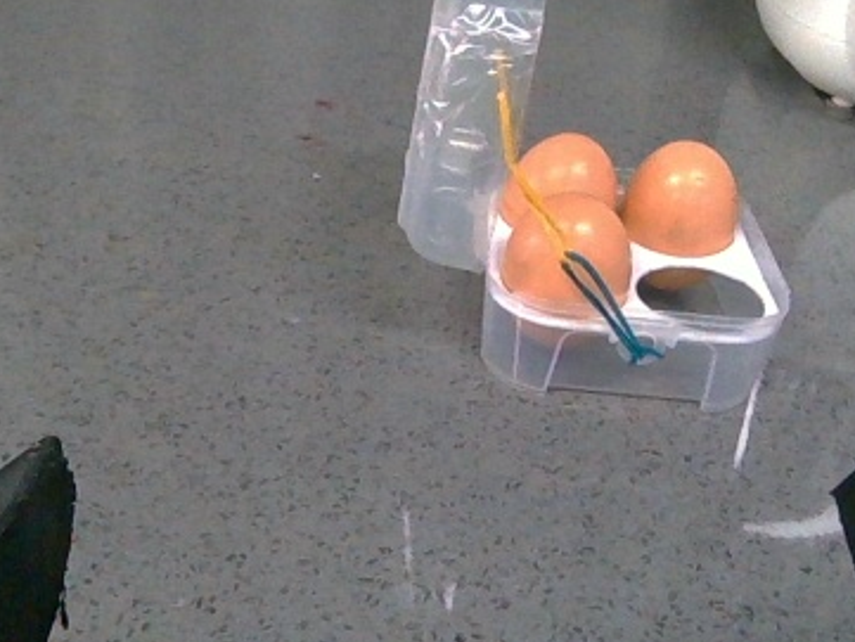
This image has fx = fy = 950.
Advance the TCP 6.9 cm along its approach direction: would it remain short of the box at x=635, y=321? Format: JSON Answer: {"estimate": true}
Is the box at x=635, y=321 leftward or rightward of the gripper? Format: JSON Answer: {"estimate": "right"}
